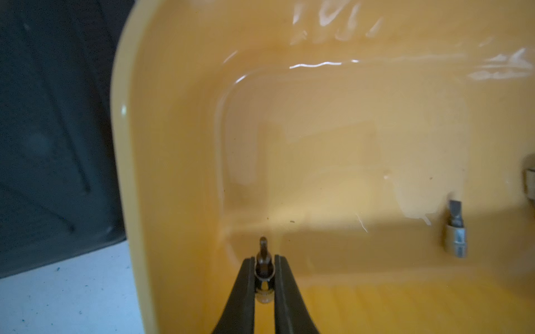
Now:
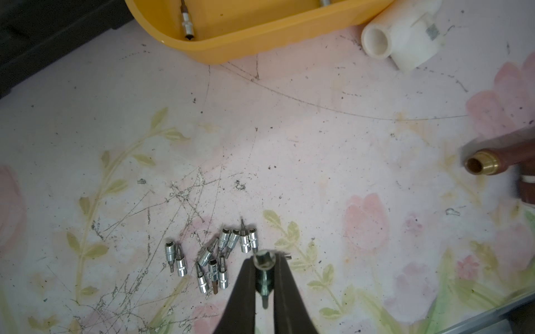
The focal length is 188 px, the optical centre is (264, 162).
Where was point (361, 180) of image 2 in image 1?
out of view
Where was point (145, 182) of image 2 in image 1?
out of view
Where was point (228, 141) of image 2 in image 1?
out of view
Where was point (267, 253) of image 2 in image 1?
on the gripper
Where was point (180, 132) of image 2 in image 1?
out of view
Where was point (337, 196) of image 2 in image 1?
out of view
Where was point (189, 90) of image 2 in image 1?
hidden
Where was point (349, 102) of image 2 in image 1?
out of view
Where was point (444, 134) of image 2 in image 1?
out of view
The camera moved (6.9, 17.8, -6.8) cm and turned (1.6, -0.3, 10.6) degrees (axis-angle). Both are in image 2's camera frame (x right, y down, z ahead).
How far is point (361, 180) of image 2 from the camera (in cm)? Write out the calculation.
Match in image 1: out of view, so can't triangulate
Estimated depth ≈ 21.5 cm
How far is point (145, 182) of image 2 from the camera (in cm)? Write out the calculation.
Match in image 1: out of view, so can't triangulate
Estimated depth ≈ 21.2 cm
